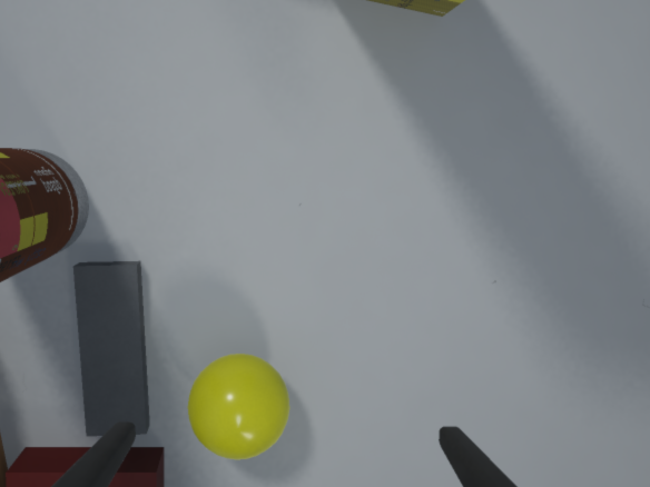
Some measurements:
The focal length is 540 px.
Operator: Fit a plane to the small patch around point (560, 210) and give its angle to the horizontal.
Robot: Approximately 0°.
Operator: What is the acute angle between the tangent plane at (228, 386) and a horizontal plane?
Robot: Approximately 48°.
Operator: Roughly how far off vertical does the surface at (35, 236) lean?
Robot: Approximately 0°.
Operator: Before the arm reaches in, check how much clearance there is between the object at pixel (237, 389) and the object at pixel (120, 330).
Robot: Approximately 1 inch.
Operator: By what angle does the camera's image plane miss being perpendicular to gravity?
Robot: Approximately 12°.
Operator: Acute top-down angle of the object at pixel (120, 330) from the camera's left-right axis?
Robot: Approximately 90°.
